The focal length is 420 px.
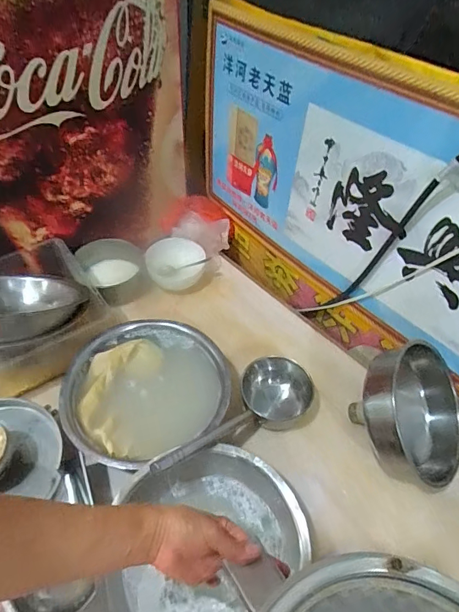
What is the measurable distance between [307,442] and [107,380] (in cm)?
42.2

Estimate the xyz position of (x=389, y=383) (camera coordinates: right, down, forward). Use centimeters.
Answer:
(29.6, 14.4, 77.1)

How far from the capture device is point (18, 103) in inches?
31.24

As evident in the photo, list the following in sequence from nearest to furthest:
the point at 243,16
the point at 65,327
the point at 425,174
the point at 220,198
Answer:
the point at 425,174
the point at 65,327
the point at 243,16
the point at 220,198

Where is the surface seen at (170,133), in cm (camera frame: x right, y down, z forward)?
(-14.9, -43.4, 104.9)

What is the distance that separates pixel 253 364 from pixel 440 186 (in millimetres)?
481

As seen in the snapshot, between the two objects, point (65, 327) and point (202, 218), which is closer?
point (65, 327)

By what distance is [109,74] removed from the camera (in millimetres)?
893

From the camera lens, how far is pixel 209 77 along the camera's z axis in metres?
1.137

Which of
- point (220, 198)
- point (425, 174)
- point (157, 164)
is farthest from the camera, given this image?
point (220, 198)

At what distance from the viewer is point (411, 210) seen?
752mm

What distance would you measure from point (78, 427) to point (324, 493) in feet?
1.576

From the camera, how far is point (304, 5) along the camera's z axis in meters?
1.088

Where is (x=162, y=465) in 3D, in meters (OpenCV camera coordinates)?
(-0.103, 0.245, 0.640)

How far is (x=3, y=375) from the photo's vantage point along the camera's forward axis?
85.1cm

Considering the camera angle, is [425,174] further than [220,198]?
No

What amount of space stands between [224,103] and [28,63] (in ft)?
1.576

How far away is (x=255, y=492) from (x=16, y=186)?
2.535ft

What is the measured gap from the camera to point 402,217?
78.0 centimetres

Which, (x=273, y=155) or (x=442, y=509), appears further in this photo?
(x=273, y=155)

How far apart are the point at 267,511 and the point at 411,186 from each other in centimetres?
62.6

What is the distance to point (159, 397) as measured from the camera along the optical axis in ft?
2.724

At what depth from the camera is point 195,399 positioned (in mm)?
823
